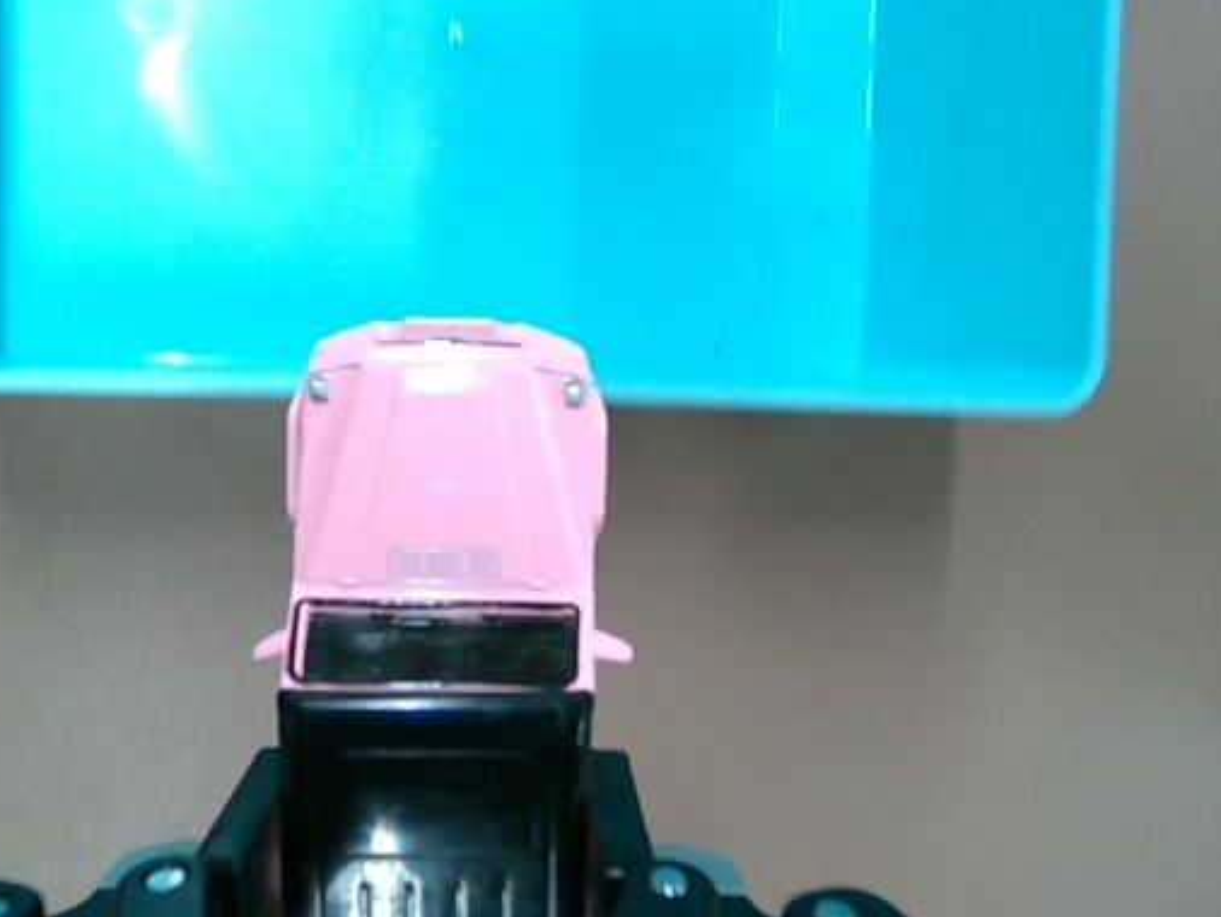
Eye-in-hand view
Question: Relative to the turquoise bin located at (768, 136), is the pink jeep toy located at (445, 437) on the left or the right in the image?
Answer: Left.

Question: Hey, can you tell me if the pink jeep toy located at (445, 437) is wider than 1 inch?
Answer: Yes.

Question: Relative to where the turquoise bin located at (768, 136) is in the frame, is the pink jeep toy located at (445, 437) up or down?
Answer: Down.

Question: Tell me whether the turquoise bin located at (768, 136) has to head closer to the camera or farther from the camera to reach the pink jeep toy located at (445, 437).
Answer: Closer.

